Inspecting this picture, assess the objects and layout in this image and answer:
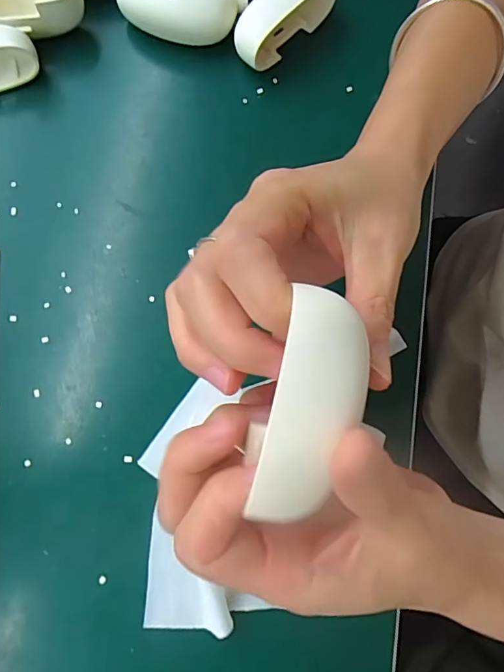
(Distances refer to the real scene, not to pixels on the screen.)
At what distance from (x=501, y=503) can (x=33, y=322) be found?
38.8cm

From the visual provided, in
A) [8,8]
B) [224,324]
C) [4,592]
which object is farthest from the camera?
[8,8]

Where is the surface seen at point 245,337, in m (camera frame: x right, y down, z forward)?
(-0.002, 0.000, 0.131)

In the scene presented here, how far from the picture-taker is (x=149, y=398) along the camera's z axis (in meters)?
0.230

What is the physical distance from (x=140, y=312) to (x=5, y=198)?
100mm

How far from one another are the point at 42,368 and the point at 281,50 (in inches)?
9.00

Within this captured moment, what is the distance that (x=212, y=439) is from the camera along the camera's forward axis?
140mm

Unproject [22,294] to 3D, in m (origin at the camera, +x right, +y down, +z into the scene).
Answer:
(-0.120, -0.022, 0.236)

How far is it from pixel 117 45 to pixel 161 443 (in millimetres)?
240

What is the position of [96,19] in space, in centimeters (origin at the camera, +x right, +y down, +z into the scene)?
(-9.7, -19.8, 26.8)

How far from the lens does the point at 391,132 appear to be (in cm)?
18.4

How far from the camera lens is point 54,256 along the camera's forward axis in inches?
9.42

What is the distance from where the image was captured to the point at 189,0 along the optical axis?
0.241 metres

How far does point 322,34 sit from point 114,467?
28.0 centimetres

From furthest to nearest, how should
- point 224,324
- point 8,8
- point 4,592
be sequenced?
point 8,8
point 4,592
point 224,324

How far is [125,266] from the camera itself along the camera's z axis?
23.9cm

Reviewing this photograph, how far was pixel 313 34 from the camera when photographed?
266 mm

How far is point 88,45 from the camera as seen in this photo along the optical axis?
0.269 m

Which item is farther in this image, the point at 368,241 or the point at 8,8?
the point at 8,8

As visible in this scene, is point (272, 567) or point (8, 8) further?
point (8, 8)

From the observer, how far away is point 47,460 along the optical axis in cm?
22.4

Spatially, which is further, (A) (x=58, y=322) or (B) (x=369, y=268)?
(A) (x=58, y=322)

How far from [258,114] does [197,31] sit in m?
0.058
